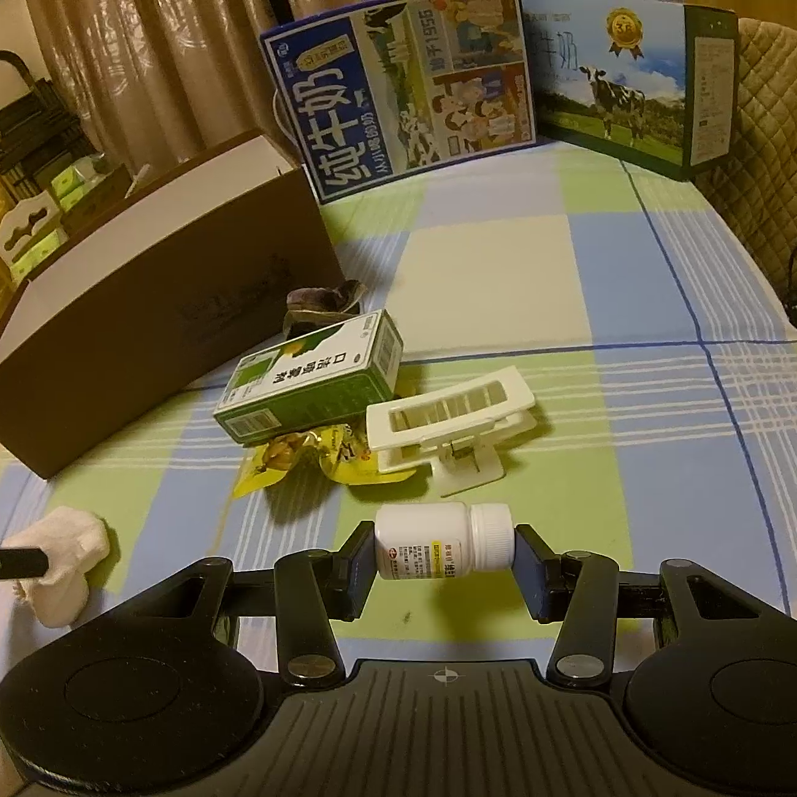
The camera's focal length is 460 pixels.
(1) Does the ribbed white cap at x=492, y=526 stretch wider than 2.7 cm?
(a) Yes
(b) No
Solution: b
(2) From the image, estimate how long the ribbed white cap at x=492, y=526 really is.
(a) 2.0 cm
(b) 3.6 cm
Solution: a
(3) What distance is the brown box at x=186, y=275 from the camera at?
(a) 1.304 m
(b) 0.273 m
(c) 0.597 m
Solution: b
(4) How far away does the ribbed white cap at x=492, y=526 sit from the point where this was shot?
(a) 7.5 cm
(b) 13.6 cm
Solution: b
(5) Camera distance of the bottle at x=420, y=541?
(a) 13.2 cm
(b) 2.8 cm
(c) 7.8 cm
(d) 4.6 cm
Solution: a
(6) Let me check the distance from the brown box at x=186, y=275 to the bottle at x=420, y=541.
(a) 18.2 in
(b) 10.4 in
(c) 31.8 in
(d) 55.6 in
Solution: b
